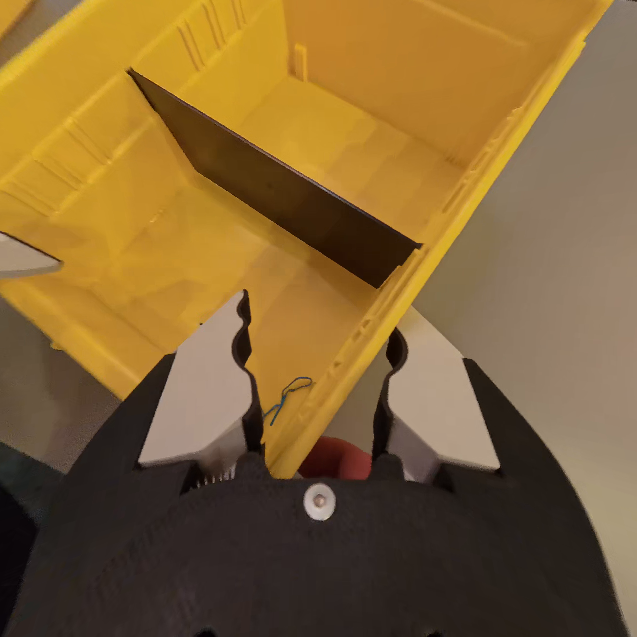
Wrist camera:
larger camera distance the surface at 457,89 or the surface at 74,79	surface at 457,89
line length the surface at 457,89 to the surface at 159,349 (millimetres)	276
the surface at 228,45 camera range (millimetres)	192
